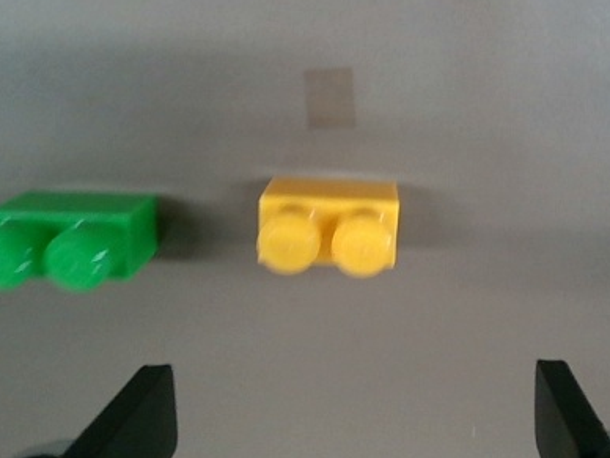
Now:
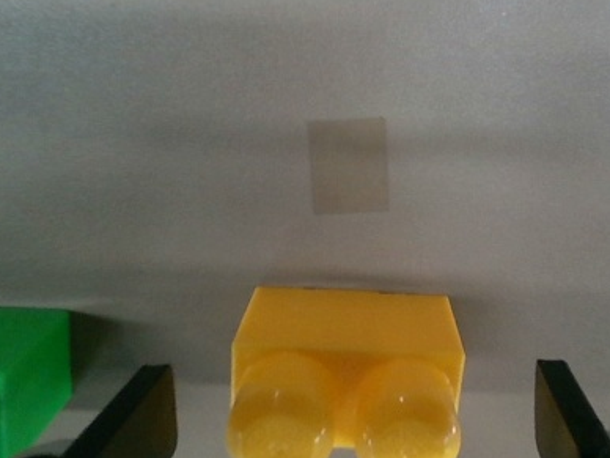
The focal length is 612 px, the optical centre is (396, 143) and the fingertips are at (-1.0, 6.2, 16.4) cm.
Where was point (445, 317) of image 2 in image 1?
[392, 190]
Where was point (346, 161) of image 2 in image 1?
[328, 95]
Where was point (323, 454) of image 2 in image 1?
[313, 254]
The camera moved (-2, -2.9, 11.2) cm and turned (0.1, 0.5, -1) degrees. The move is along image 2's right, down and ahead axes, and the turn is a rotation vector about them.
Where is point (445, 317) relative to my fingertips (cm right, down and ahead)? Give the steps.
In image 1: (392, 190)
Lens distortion: small
With the camera's turn undone = (392, 190) rotated by (-0.1, -0.5, 1) degrees = (386, 191)
Disparity in y = 191 - 317 = -126 px
Pixels from centre = 191 - 143 = 48 px
Depth = (focal length × move down - pixels from centre × move ahead) / disparity = (612 × (-2.9) - 48 × 11.2) / (-126) = (-1774.8 - 537.6) / (-126) = -2312.4 / (-126) = 18.4 cm
Right of the camera = (x - centre x) × depth / focal length = (445 - 396) × 18.4 / 612 = 1.5 cm
Down from the camera = (y - centre y) × depth / focal length = (317 - 143) × 18.4 / 612 = 5.2 cm
From the fingertips = (right, down, depth) - fingertips = (1.5, 5.2, 18.4) - (-1.0, 6.2, 16.4) = (2.5, -1.0, 2.0) cm
Would the fingertips close on that exact spot? no
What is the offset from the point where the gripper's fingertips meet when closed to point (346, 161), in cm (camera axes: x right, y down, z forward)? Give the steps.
In image 1: (328, 95)
Lens distortion: small
With the camera's turn undone = (328, 95) rotated by (-0.1, -0.5, 1) degrees = (323, 95)
Disparity in y = 95 - 161 = -66 px
Pixels from centre = 95 - 143 = -48 px
Depth = (focal length × move down - pixels from centre × move ahead) / disparity = (612 × (-2.9) - (-48) × 11.2) / (-66) = (-1774.8 - (-537.6)) / (-66) = -1237.2 / (-66) = 18.7 cm
Right of the camera = (x - centre x) × depth / focal length = (346 - 396) × 18.7 / 612 = -1.5 cm
Down from the camera = (y - centre y) × depth / focal length = (161 - 143) × 18.7 / 612 = 0.5 cm
From the fingertips = (right, down, depth) - fingertips = (-1.5, 0.5, 18.7) - (-1.0, 6.2, 16.4) = (-0.5, -5.7, 2.3) cm
Would the fingertips close on that exact spot? no
